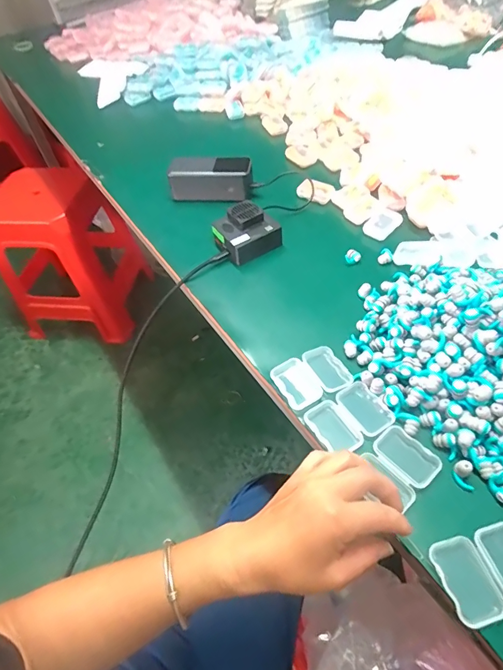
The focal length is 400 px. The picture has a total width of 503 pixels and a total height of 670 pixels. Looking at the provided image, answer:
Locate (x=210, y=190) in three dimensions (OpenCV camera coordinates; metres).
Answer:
(-0.064, -0.228, 0.630)

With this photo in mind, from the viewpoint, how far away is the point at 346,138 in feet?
2.354

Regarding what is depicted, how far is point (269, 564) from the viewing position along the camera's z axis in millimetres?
281

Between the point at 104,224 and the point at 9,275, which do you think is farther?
the point at 104,224

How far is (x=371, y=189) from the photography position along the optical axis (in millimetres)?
620

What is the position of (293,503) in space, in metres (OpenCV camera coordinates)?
(0.031, 0.125, 0.298)

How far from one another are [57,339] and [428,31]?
153.3 centimetres

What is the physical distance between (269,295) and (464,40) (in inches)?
36.79

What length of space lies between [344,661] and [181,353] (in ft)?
3.446

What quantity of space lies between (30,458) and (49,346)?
470 millimetres

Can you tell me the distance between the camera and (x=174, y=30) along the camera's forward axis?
1.027m

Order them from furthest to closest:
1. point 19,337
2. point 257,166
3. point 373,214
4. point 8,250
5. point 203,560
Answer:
point 19,337 → point 8,250 → point 257,166 → point 373,214 → point 203,560

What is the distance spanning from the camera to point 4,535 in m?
1.138

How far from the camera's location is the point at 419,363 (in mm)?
406

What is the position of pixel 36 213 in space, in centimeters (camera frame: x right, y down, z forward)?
(-67.1, -38.0, 124.8)

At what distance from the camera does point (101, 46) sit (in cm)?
108.7

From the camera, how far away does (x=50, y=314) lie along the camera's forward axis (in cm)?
145.4

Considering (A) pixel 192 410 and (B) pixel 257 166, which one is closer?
(B) pixel 257 166

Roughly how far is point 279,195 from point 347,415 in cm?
39.9

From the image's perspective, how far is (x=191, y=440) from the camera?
1210mm

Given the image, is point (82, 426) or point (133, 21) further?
point (82, 426)

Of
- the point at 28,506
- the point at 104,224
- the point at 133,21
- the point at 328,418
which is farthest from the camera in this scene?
the point at 104,224

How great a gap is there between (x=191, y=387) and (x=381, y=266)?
2.926 ft
